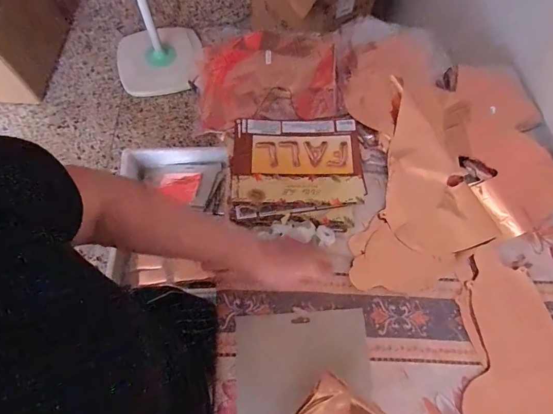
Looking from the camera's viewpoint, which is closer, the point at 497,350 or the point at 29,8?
the point at 497,350

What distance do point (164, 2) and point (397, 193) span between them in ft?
4.980

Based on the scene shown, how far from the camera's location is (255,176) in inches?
22.51

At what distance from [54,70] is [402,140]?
55.34 inches

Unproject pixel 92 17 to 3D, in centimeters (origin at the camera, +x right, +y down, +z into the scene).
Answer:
(-75.1, -78.0, 147.1)

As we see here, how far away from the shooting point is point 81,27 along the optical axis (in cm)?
144.2

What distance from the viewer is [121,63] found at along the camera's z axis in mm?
1479

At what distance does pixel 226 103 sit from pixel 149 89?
3.095 ft

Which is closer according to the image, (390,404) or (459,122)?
(390,404)

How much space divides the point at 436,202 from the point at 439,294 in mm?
154

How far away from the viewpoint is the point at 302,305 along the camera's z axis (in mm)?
532

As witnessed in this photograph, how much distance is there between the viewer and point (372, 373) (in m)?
0.496

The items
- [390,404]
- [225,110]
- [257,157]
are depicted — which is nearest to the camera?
[390,404]

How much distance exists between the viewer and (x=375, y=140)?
615 mm

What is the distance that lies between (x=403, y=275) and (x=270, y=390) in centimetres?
26.6

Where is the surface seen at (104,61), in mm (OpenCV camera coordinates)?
(-703, -598, 1466)

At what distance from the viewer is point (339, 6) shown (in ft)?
3.890

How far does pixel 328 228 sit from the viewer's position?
0.564m

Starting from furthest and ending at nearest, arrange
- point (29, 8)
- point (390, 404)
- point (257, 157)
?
point (29, 8) → point (257, 157) → point (390, 404)

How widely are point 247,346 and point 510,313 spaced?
0.403 meters

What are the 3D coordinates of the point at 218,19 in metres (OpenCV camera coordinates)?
(-0.267, -0.882, 1.654)

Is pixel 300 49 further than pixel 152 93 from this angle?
No

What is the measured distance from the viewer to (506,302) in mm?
527
